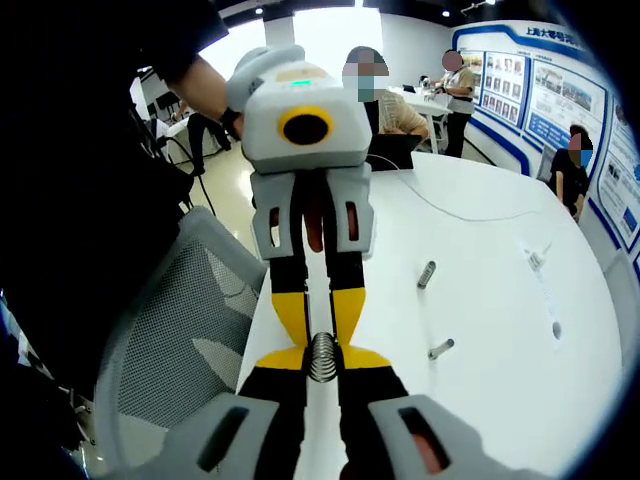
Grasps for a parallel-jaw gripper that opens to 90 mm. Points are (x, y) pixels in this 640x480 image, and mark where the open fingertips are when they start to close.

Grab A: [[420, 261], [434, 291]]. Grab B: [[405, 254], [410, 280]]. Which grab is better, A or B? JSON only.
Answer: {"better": "A", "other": "misses"}

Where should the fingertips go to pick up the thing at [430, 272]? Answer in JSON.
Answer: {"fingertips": [[409, 272], [442, 279]]}

